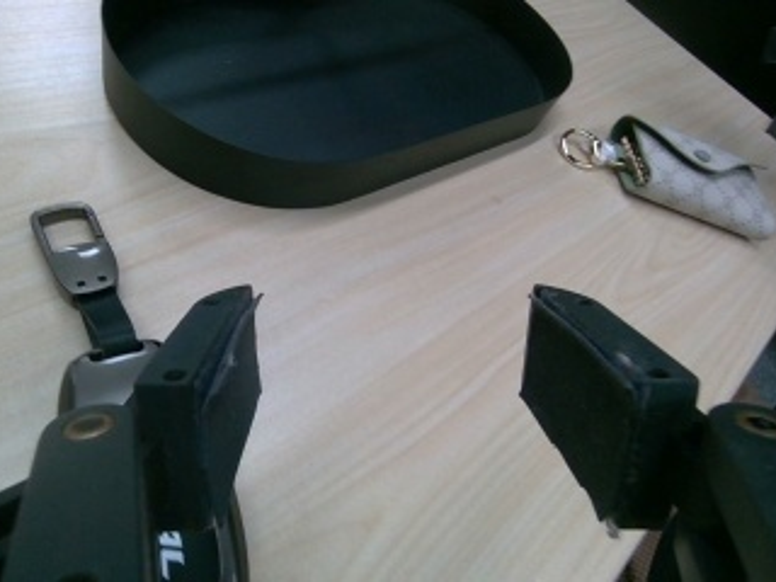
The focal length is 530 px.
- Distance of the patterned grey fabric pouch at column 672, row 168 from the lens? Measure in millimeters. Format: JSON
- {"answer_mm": 323}
